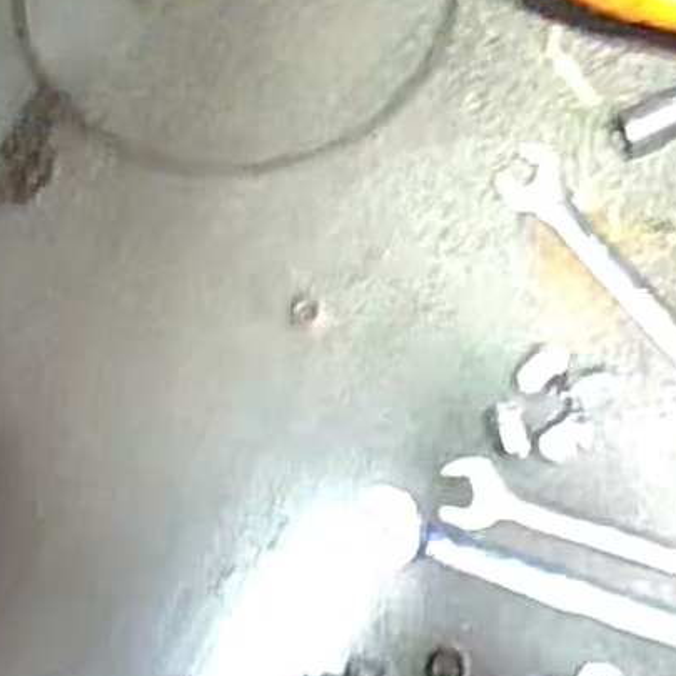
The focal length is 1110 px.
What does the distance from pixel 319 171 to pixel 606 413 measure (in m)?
0.206

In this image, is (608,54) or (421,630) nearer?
(421,630)

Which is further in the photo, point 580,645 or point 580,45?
point 580,45

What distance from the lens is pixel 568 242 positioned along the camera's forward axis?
60.3 cm

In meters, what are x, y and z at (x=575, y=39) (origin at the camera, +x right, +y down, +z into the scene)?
(0.135, -0.170, 0.625)

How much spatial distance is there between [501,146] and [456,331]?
0.111 metres

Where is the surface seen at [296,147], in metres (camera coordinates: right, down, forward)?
(-0.024, -0.107, 0.625)

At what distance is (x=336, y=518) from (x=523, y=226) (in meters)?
0.189

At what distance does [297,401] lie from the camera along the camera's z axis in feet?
1.946

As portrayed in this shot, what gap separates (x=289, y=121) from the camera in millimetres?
629

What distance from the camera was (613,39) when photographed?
622mm

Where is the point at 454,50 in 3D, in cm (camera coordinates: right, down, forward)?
(6.7, -16.5, 63.2)

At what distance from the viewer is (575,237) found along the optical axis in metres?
0.604

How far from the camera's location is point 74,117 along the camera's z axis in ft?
2.083

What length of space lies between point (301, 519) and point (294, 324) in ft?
0.341

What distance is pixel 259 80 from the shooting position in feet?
2.083

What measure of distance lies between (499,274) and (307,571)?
188 millimetres

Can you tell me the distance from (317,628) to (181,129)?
0.285m

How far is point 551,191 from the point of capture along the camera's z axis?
611 mm

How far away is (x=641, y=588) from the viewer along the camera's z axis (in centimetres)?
56.2

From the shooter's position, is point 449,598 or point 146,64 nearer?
point 449,598
